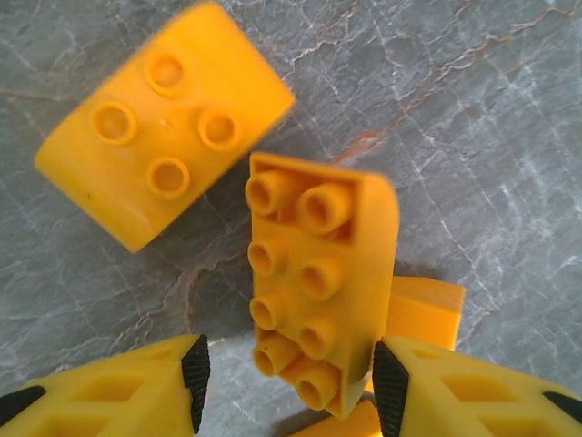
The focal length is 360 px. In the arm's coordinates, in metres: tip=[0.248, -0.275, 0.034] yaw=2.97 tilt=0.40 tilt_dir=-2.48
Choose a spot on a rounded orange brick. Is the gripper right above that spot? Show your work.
Rounded orange brick: pixel (164, 127)
Where the gripper would land: (291, 351)
Offset right in the picture ≈ -0.027 m
Offset up in the picture ≈ 0.057 m
Picture right, in the arm's axes = (cos(yaw), sin(yaw)) = (cos(2.97), sin(2.97)) = (-0.985, 0.171)
Picture up, in the arm's axes = (-sin(yaw), cos(yaw)) = (-0.171, -0.985)
Move = offset right × picture right + offset up × picture up = -0.027 × (-0.985, 0.171) + 0.057 × (-0.171, -0.985) = (0.017, -0.061) m
New position = tip + move = (0.248, -0.275) + (0.017, -0.061) = (0.265, -0.336) m
Distance to move = √(0.017² + (-0.061)²) = 0.063 m
Lined up (within 0.02 m)? 0.063 ≥ 0.02, so no
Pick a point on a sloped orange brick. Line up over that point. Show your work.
Sloped orange brick: pixel (319, 273)
Where the gripper would land: (291, 351)
Offset right in the picture ≈ 0.004 m
Offset up in the picture ≈ 0.025 m
Picture right, in the arm's axes = (cos(yaw), sin(yaw)) = (cos(2.97), sin(2.97)) = (-0.985, 0.171)
Picture up, in the arm's axes = (-sin(yaw), cos(yaw)) = (-0.171, -0.985)
Move = offset right × picture right + offset up × picture up = 0.004 × (-0.985, 0.171) + 0.025 × (-0.171, -0.985) = (-0.008, -0.024) m
New position = tip + move = (0.248, -0.275) + (-0.008, -0.024) = (0.240, -0.299) m
Distance to move = √((-0.008)² + (-0.024)²) = 0.025 m
Lined up before the move (within 0.02 m)? 0.025 ≥ 0.02, so no
